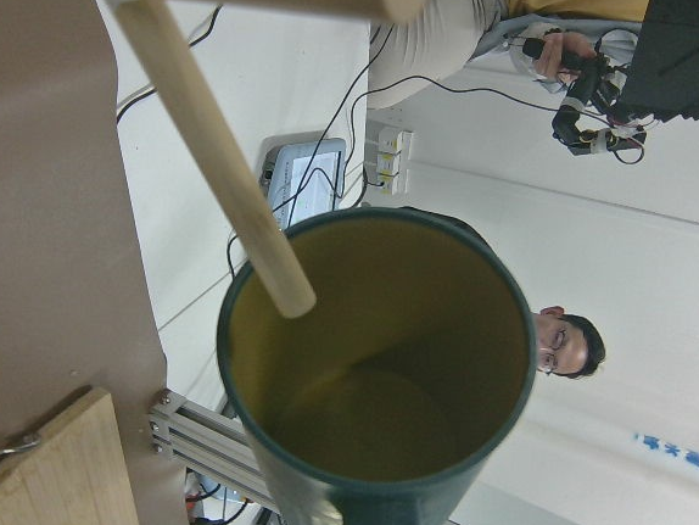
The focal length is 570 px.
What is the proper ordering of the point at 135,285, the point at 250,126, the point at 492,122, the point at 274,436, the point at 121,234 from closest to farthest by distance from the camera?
the point at 274,436, the point at 121,234, the point at 135,285, the point at 250,126, the point at 492,122

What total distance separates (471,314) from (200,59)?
55.2cm

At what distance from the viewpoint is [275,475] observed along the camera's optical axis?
0.411 feet

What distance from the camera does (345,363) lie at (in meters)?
0.199

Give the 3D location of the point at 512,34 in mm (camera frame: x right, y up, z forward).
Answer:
(354, 496, 1241)

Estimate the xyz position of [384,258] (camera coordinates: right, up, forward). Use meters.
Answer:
(0.010, 0.001, 0.162)

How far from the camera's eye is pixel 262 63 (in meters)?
0.726

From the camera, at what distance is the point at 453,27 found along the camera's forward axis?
1.141 metres

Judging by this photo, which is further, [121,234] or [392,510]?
[121,234]

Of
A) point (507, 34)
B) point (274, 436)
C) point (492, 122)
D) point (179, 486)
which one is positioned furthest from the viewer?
point (492, 122)

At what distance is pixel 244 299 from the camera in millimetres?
140

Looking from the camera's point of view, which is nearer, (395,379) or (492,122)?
(395,379)

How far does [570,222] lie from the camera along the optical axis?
7.502ft

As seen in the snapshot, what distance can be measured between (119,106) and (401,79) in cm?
71.7

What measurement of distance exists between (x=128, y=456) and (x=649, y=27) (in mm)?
797

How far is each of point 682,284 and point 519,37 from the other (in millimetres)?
1507

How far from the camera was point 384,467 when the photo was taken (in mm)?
183

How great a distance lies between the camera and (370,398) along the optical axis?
0.653 ft

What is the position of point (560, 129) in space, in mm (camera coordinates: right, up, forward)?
(345, 217, 935)

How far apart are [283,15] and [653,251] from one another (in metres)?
1.943

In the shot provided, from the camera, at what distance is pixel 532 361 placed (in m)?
0.129

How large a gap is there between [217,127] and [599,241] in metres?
2.389
